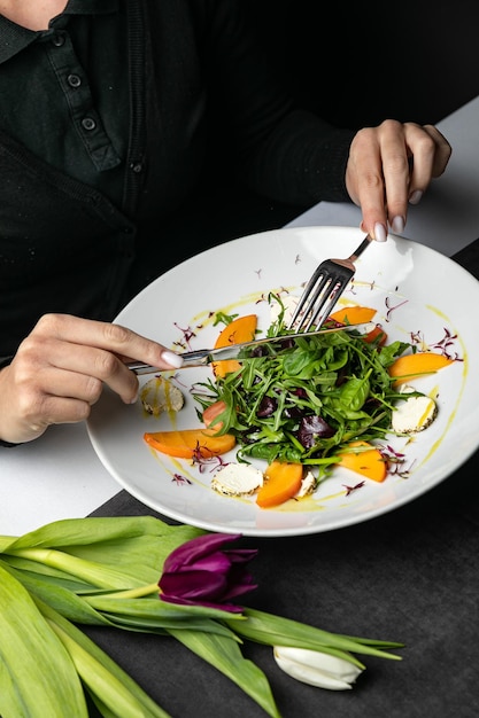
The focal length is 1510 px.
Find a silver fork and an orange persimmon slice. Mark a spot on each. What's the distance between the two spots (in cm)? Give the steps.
Silver fork: at (325, 290), depth ≈ 119.4 cm
Orange persimmon slice: at (191, 443), depth ≈ 113.6 cm
Offset in the image plane ≈ 15.7 cm
Depth offset = 119.4 - 113.6 = 5.8 cm
Total distance = sqrt(offset in the image plane^2 + depth offset^2) = sqrt(15.7^2 + 5.8^2) = 16.7 cm
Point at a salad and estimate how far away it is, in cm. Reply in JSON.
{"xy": [306, 405], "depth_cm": 111.9}
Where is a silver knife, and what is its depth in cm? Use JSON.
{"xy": [237, 349], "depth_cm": 116.3}
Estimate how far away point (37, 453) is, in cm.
123.4
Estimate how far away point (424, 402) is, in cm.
110.9
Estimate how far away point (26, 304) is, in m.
1.489
